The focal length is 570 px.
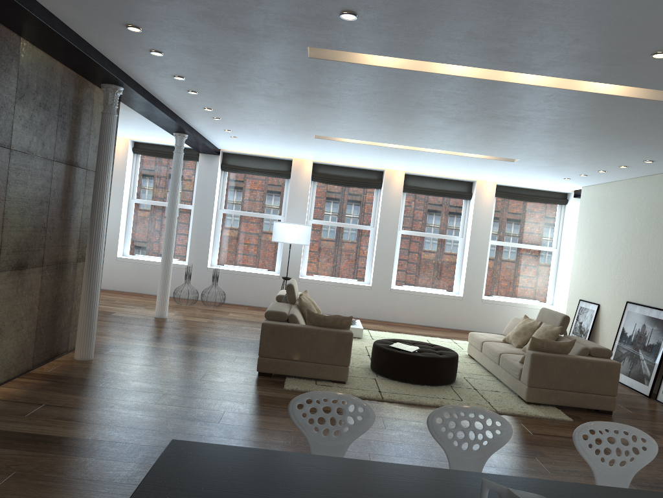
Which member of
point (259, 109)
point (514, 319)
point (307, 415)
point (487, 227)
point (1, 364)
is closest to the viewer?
point (307, 415)

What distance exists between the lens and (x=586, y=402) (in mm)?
6279

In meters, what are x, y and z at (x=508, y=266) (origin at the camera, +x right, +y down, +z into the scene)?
(3.65, 0.35, 11.83)

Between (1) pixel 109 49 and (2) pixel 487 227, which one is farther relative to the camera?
(2) pixel 487 227

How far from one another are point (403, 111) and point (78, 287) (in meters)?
4.02

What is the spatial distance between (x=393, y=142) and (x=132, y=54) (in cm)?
398

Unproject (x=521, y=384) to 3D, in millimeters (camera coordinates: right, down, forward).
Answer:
(2137, 1518, 6457)

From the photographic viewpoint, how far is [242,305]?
11.4 meters

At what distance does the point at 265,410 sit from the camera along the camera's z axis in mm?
5090

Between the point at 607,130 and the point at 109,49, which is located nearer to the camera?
the point at 109,49

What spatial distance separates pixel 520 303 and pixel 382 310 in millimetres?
2761

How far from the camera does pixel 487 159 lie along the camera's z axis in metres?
8.65

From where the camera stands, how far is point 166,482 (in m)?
1.94

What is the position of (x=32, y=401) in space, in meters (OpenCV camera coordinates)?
(-2.43, 1.23, 4.66)

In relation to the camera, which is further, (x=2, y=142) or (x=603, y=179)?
(x=603, y=179)

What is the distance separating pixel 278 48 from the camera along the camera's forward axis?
4.44m

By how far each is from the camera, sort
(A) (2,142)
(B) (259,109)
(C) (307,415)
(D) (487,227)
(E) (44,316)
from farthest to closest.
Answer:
(D) (487,227) → (B) (259,109) → (E) (44,316) → (A) (2,142) → (C) (307,415)

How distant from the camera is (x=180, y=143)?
8.94 m

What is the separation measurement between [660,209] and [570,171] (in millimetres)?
1401

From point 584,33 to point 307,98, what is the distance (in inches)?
123

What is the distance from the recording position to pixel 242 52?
466 centimetres

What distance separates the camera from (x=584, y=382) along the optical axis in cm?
628

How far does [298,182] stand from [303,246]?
1.27 metres
